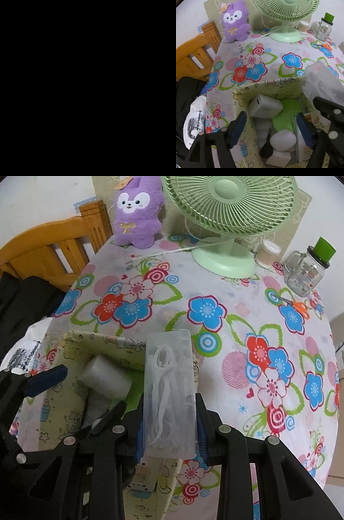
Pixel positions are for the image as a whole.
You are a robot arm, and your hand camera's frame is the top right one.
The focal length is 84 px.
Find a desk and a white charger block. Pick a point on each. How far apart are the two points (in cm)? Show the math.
Desk: pixel (278, 52), depth ≈ 30.6 cm
White charger block: pixel (266, 108), depth ≈ 15.2 cm
Gap across the image ≈ 18.5 cm
Depth gap = 30.6 − 15.2 = 15.4 cm
Straight-line distance = √(gap across the image² + depth gap²) = √(18.5² + 15.4²) = 24.1 cm
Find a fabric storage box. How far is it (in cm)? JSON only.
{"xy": [242, 93], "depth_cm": 14.0}
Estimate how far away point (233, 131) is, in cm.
6.8
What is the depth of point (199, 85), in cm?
55.1
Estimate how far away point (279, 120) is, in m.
0.18
